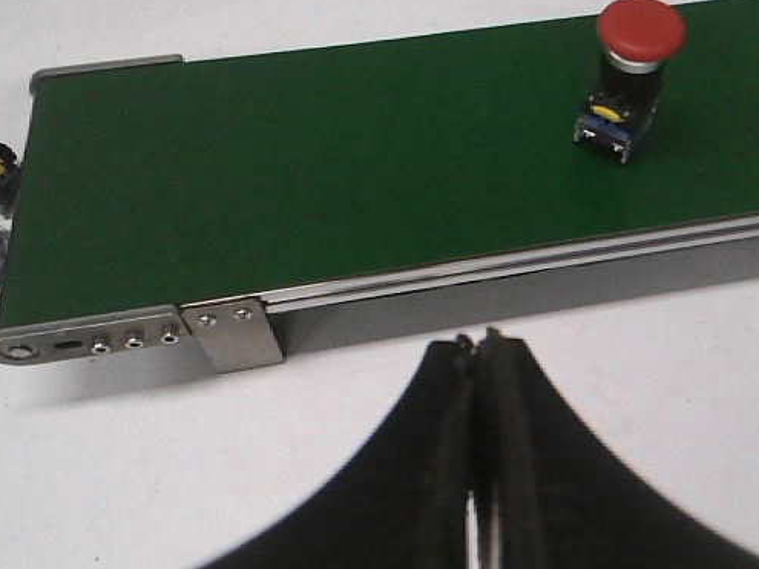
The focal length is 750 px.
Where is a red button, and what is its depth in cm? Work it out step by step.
Location: (643, 28)
Edge pixels: (598, 29), (684, 29)
Size in the image = 684 - 598 = 86 px
Real size ≈ 3.7 cm
Distance from the camera = focal length · real size / size in the image = 750 · 3.7 / 86 = 32.3 cm
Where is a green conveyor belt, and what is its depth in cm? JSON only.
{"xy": [230, 177], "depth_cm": 37.1}
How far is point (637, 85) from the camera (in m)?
0.34
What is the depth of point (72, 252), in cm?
34.4
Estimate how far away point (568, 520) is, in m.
0.06
